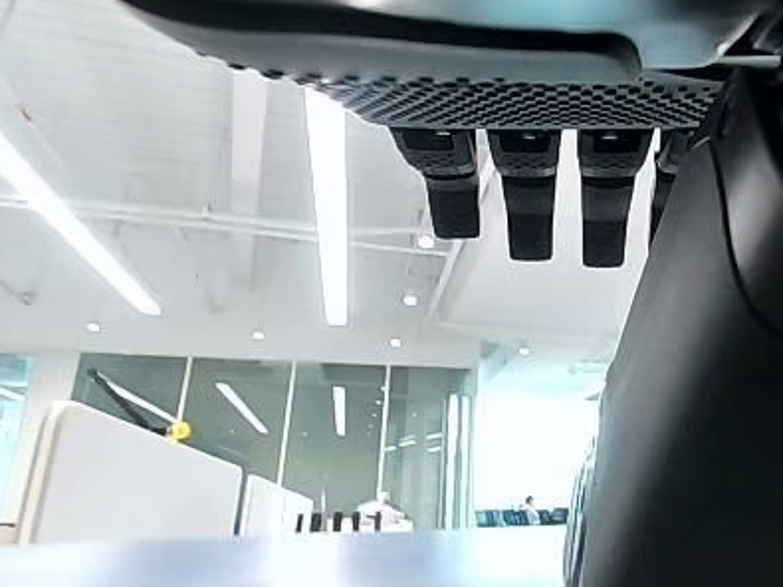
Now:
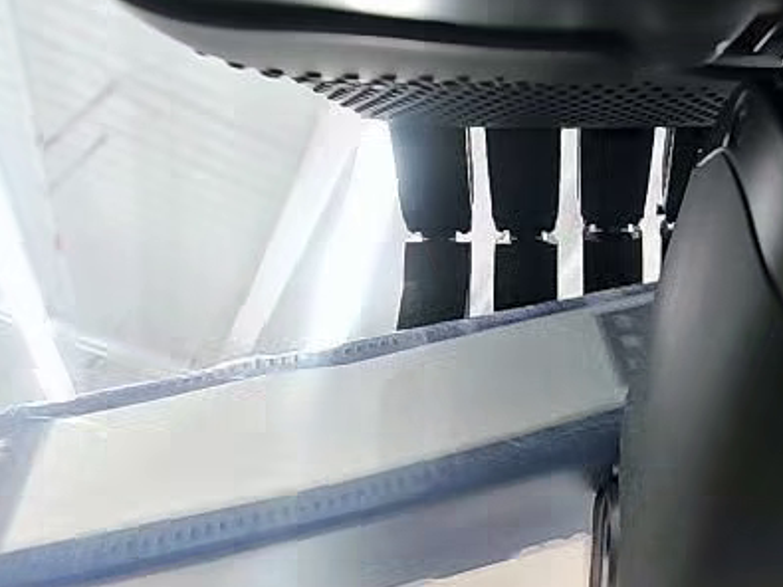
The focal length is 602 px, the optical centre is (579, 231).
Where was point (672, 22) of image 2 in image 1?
on the gripper
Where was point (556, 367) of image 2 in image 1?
out of view
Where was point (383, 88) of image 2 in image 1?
on the gripper
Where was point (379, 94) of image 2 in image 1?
on the gripper
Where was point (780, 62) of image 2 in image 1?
on the gripper
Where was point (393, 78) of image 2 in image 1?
on the gripper
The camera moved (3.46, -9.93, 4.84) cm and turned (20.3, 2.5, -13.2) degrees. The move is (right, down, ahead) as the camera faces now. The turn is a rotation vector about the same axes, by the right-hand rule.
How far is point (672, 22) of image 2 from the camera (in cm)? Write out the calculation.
Match in image 1: it moves with the camera, so can't triangulate
Depth ≈ 5.4 cm
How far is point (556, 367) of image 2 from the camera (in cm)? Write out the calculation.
Match in image 1: out of view, so can't triangulate
Depth ≈ 9.8 cm
